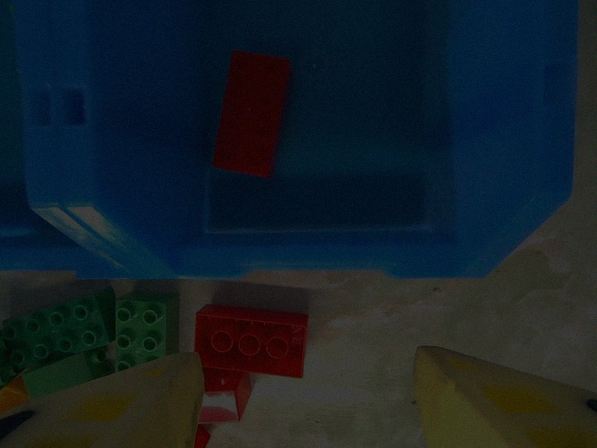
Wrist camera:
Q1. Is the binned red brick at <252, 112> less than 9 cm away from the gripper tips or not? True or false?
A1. False

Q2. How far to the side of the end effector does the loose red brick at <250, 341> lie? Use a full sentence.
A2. For the fingers to line up with the loose red brick at <250, 341>, the hand should shift 3.1 cm left.

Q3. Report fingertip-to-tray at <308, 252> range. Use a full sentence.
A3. Right now, the tray at <308, 252> is 7.6 cm from the gripper tips.

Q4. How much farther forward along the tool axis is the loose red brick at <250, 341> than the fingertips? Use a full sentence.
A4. In the gripper's forward direction, the gap from the tips to the loose red brick at <250, 341> measures 9.3 cm.

